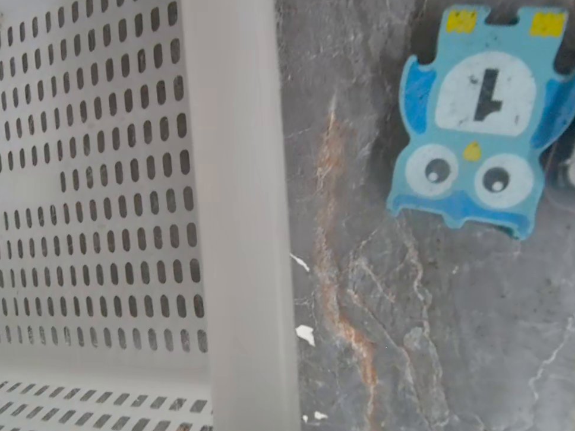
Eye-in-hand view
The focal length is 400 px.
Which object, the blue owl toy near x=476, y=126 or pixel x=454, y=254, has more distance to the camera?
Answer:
Pixel x=454, y=254
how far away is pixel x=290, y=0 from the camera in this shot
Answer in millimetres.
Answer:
175 mm
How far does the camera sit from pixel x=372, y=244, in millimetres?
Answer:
176 mm
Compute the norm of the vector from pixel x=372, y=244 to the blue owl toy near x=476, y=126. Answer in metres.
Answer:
0.058 m
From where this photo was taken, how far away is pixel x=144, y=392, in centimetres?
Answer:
17.7 cm
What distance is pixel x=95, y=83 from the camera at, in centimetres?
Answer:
19.4 cm
